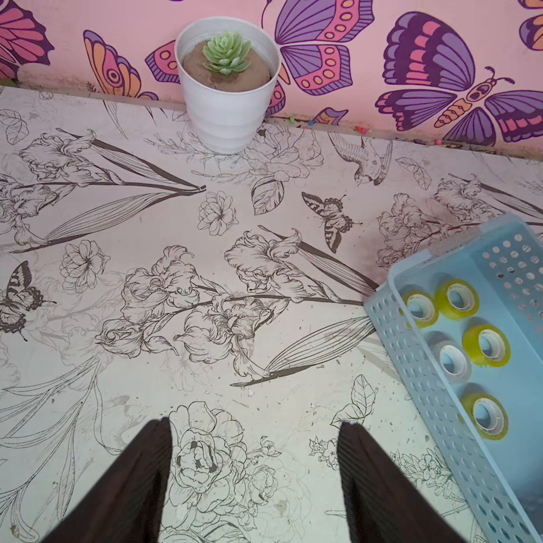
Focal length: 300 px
Looking at the white ribbed pot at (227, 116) and the tape at (486, 345), the one closer to the robot's fingers is the white ribbed pot.
Measured from the fingertips, the succulent is 15.7 in away.
